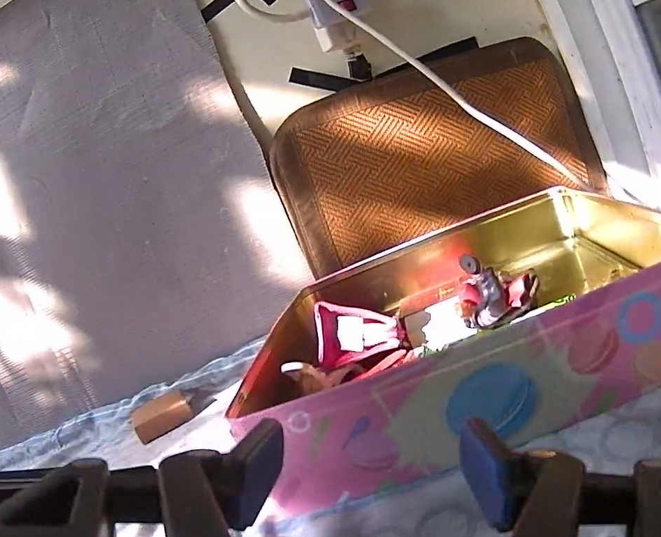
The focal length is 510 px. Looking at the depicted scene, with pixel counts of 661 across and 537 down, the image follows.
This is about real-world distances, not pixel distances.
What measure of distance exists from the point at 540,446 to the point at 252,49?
505 millimetres

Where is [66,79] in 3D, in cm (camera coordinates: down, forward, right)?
(-23.4, 54.7, -32.3)

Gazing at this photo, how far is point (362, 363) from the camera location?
0.391 meters

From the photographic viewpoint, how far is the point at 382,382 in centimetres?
25.4

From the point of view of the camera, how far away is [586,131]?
568 millimetres

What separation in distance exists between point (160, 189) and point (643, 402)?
1.726 ft

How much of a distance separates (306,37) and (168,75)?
163mm

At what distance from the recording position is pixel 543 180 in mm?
569

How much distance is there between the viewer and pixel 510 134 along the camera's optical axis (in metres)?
0.453

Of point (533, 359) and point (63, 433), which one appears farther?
point (63, 433)

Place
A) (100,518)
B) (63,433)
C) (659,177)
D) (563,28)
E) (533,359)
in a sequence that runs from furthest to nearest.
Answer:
(63,433) > (563,28) > (659,177) > (533,359) > (100,518)

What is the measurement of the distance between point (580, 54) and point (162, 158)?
50.0 centimetres

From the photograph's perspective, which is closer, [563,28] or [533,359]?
[533,359]

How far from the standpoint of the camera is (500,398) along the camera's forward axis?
0.249 metres

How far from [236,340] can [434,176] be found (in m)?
0.297

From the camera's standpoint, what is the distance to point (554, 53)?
557 mm

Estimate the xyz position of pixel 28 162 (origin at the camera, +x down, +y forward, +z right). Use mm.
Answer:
(-137, 562, -376)

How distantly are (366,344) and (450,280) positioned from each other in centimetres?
18.8

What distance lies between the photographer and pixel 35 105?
0.549 meters

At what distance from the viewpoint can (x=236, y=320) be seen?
607 millimetres

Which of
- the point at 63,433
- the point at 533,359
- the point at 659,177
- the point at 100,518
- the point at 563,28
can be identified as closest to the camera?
the point at 100,518

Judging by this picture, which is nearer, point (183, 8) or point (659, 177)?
point (659, 177)

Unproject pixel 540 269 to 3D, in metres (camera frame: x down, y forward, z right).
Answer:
(-0.001, 0.496, 0.211)
